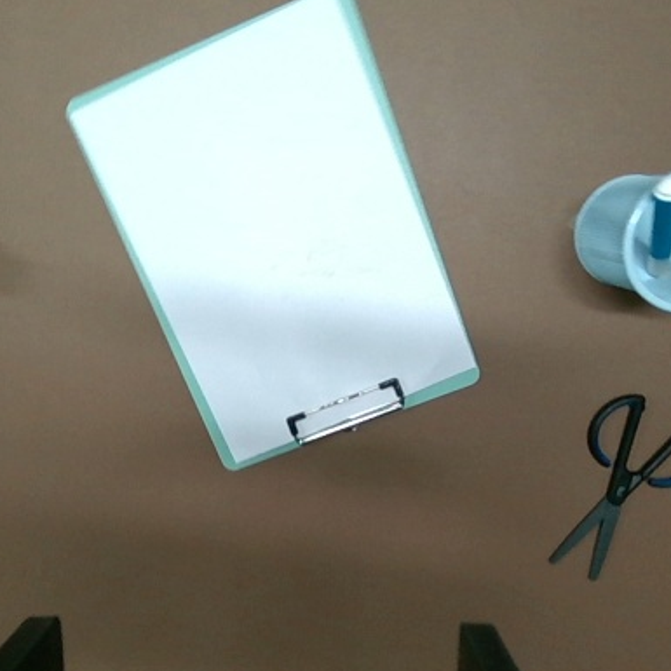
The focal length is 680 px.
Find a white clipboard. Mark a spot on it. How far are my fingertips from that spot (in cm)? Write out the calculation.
Where the fingertips would meet: pixel (266, 639), depth ≈ 16.4 cm
White clipboard: pixel (272, 227), depth ≈ 51.2 cm
Forward = object depth − fingertip depth = 51.2 − 16.4 = 34.8 cm
Right of the fingertips ≈ -1.8 cm
Down from the fingertips ≈ -18.6 cm
Straight-line distance = √(forward² + right² + down²) = √(34.8² + (-1.8)² + (-18.6)²) = 39.5 cm
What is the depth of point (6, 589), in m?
0.603
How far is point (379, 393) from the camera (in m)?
0.537
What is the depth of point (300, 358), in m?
0.537
